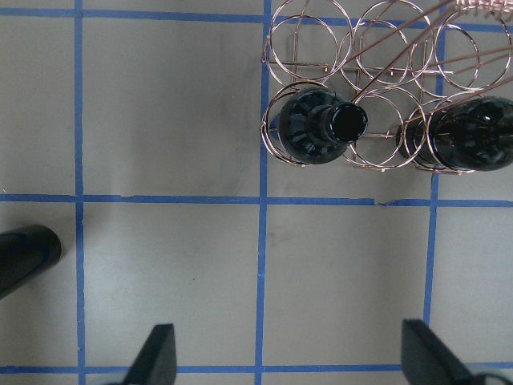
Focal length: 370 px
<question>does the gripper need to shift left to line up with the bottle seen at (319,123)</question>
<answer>No</answer>
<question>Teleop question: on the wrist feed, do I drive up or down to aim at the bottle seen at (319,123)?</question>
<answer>up</answer>
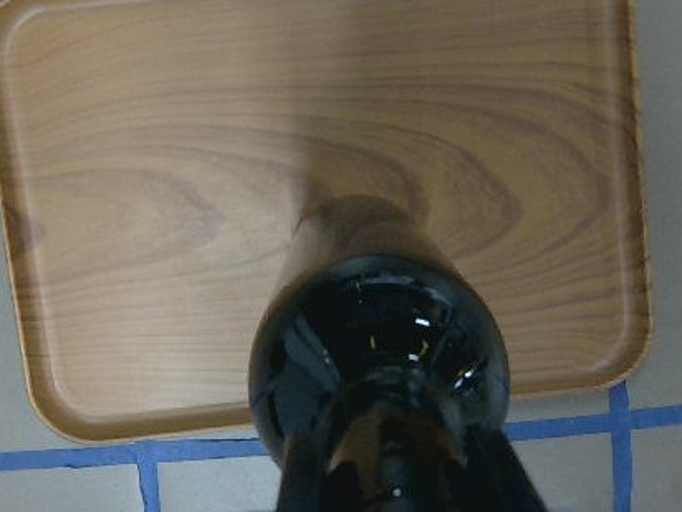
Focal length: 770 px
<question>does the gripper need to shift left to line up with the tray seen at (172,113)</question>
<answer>Yes</answer>
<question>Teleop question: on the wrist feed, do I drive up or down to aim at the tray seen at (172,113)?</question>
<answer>up</answer>
